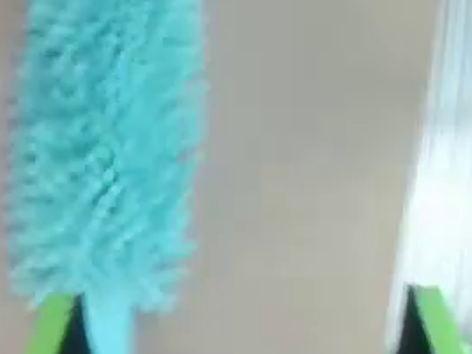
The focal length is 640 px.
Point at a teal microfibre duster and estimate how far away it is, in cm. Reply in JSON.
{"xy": [110, 92], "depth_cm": 36.1}
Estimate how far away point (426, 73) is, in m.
0.500
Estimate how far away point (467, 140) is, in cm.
68.6
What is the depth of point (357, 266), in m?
0.450
